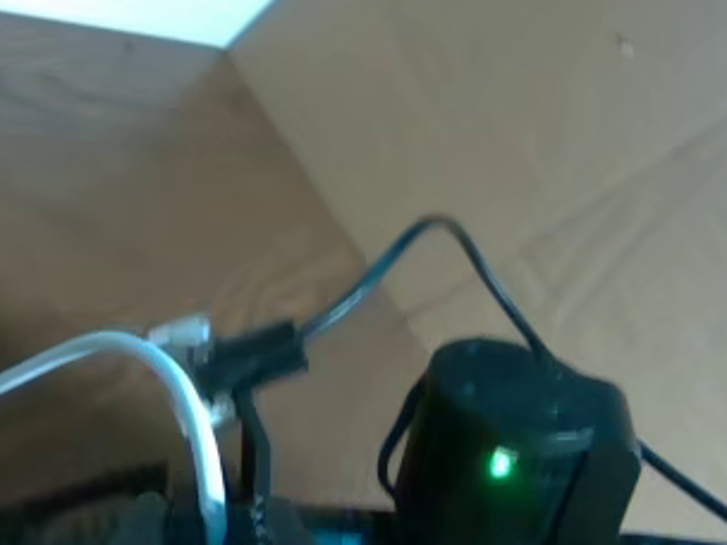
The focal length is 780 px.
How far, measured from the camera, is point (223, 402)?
0.27m

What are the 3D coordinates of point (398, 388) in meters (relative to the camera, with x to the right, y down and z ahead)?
(0.032, 0.123, 0.845)

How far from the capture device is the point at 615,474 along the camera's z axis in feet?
0.83

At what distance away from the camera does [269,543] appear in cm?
7.9

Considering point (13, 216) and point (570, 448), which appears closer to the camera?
point (570, 448)

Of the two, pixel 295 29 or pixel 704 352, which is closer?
pixel 704 352

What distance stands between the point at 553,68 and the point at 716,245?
0.24 meters

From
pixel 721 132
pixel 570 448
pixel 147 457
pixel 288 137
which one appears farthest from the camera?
pixel 288 137

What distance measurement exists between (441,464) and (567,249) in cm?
67.1

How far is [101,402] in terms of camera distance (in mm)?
474

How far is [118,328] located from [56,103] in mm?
223

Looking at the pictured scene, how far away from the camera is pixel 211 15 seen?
2.925ft

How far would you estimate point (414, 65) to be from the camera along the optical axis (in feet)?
2.98

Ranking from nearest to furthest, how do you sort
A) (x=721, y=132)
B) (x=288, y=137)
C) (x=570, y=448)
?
(x=570, y=448) → (x=721, y=132) → (x=288, y=137)

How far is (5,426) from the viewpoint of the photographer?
1.319 feet

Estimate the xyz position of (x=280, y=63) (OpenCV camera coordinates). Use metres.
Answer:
(-0.104, -0.257, 0.952)

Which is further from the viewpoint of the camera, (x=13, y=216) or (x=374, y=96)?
(x=374, y=96)

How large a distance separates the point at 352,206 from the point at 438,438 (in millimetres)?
714

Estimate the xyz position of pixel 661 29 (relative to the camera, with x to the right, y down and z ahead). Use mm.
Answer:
(289, -241, 835)

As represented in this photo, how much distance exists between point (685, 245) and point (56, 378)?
657 mm

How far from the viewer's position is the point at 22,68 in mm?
612

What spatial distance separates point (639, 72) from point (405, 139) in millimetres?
246

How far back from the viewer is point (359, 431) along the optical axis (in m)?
0.73
